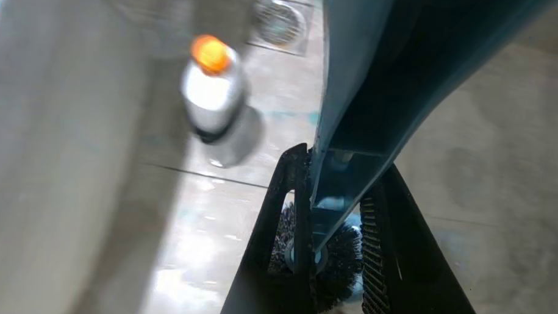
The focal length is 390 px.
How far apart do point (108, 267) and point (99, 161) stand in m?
0.158

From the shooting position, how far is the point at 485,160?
615 mm

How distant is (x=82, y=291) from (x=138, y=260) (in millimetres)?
87

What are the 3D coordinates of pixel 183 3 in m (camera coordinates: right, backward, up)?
(-0.161, -0.691, 0.262)

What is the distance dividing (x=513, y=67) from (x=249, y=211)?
521 millimetres

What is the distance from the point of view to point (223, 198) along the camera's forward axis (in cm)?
61.2

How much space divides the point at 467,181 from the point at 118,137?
1.774 feet

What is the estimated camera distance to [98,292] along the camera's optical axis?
0.565 meters

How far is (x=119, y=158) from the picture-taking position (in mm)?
609

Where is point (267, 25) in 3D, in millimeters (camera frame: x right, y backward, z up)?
(-18, -690, 227)

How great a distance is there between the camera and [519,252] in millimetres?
577

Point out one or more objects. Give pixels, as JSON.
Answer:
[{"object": "toilet brush", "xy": [386, 62]}]

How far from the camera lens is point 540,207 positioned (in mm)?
599

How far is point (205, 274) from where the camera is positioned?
579 mm

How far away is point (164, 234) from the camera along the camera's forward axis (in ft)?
1.953
